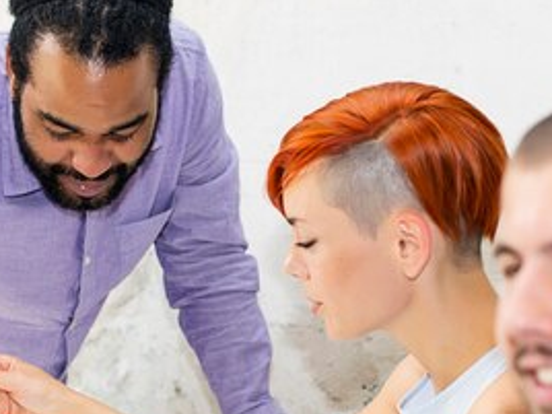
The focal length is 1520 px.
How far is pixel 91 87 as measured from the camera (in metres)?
2.17

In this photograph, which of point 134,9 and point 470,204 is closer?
point 470,204

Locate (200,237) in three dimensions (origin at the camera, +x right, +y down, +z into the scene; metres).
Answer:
(-0.13, 0.05, 2.60)

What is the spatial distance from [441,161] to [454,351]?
24cm

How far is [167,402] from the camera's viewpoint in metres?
2.99

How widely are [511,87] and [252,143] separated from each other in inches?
19.7

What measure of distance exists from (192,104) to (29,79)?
336mm

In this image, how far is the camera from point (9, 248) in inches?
96.5

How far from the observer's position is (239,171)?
114 inches

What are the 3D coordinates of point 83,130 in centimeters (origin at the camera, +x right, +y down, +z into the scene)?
(-28, -11, 221)

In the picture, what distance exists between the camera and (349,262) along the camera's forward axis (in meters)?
1.96

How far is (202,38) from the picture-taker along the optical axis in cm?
288

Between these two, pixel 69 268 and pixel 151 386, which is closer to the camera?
pixel 69 268

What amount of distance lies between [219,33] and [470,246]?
110 cm

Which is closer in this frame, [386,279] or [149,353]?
[386,279]

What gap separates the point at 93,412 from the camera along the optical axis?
2200 mm

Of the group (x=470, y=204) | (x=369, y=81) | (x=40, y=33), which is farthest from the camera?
(x=369, y=81)

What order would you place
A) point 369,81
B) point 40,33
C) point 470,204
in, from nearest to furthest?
point 470,204 → point 40,33 → point 369,81

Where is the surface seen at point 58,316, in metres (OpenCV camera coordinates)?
(-0.36, 0.18, 2.53)

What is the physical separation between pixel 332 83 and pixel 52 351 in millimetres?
720

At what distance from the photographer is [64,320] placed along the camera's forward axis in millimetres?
2544

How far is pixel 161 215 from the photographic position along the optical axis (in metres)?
2.53

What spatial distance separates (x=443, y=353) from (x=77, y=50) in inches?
27.6
